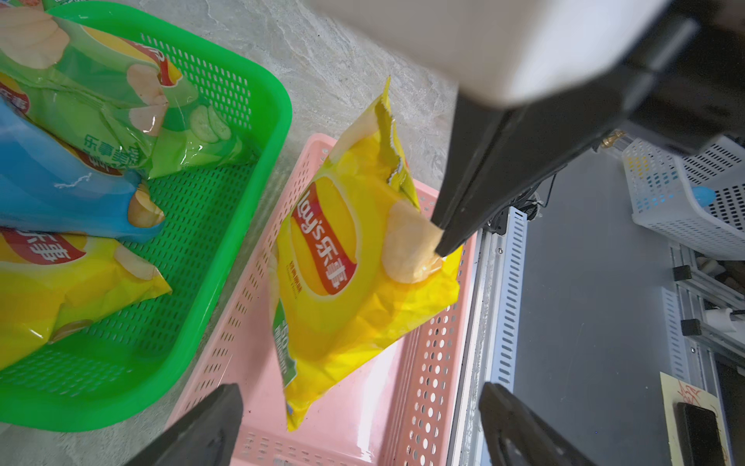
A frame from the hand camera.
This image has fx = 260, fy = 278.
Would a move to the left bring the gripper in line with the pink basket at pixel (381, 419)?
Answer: Nope
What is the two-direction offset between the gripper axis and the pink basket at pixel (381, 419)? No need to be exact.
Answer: 0.02 metres to the right, 0.24 metres down
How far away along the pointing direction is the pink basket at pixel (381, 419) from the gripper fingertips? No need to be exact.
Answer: 0.13 metres
